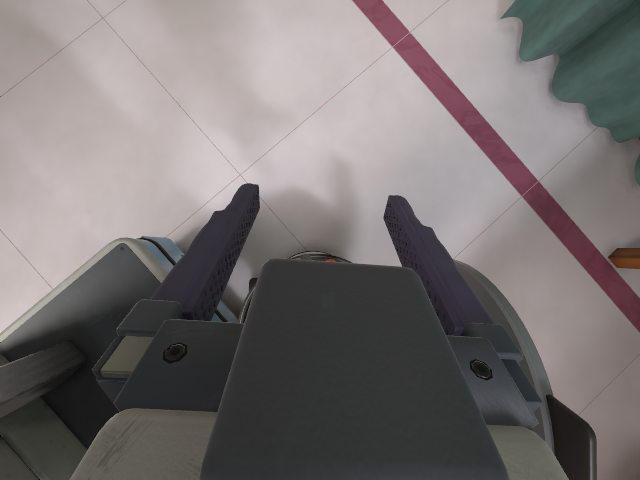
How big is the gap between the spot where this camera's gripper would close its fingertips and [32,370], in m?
0.59

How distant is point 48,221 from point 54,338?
40.5 cm

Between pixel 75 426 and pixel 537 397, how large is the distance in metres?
0.77

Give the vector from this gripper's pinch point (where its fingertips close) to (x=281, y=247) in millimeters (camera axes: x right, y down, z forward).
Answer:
(-114, 46, 590)

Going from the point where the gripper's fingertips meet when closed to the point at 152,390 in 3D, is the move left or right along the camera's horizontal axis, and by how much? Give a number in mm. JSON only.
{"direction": "left", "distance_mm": 34}

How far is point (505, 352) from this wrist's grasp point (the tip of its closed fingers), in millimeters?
120

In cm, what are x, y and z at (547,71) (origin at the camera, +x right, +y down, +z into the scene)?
(70.6, -52.3, 81.0)

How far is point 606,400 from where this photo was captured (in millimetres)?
787

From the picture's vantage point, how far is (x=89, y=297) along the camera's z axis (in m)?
0.52

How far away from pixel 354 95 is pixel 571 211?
2.467 ft

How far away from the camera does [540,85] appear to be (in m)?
0.81

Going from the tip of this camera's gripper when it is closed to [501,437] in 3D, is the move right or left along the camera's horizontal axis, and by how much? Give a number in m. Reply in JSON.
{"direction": "right", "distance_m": 0.031}

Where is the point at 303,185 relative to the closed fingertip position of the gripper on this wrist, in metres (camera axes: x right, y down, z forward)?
(-0.050, -0.135, 0.598)

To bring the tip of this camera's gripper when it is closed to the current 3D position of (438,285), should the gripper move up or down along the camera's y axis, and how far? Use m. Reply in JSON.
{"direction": "down", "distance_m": 0.041}

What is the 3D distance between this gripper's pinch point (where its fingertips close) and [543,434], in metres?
0.21

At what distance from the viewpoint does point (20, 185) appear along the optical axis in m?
0.73

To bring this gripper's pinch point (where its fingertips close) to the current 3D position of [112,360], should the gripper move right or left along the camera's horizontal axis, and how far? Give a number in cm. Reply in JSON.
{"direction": "left", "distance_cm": 5.1}

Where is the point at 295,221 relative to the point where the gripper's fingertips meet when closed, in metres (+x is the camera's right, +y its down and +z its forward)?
(-0.074, -0.029, 0.594)

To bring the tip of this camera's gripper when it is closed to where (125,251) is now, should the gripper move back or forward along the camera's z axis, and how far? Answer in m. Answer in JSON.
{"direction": "forward", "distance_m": 0.356}

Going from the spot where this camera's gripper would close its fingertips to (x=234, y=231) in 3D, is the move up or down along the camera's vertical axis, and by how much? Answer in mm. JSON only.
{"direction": "down", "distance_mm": 21}
